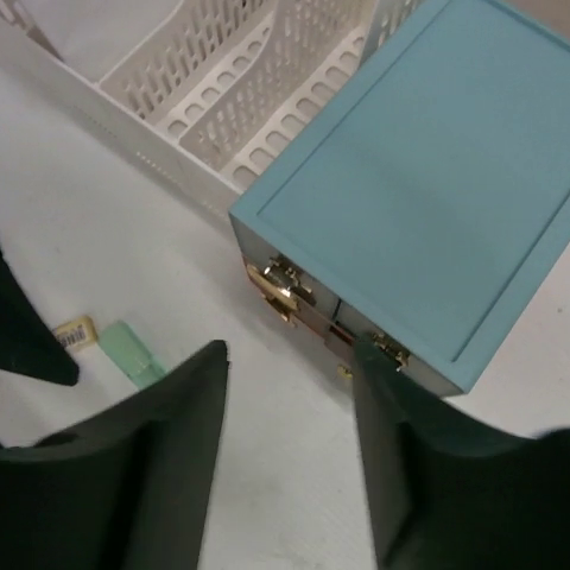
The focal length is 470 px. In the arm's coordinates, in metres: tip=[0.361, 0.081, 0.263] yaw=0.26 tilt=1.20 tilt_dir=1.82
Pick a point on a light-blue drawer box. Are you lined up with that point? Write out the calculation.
Light-blue drawer box: at (411, 222)
Where the gripper would land if lowered vertically: (291, 408)
Gap right in the picture ≈ 0.067 m
Gap up in the picture ≈ 0.090 m
Picture right, in the arm's axes = (cos(yaw), sin(yaw)) = (cos(0.26), sin(0.26)) = (0.966, 0.257)
Picture up, in the arm's axes = (-sin(yaw), cos(yaw)) = (-0.257, 0.966)
Move = gap right * picture right + gap up * picture up = 0.067 * (0.966, 0.257) + 0.090 * (-0.257, 0.966) = (0.042, 0.104) m
Goal = tip + move = (0.361, 0.081) + (0.042, 0.104) = (0.403, 0.185) m
Distance to move = sqrt(0.042^2 + 0.104^2) = 0.112 m
Lined up (within 0.02 m)? 0.112 >= 0.02, so no
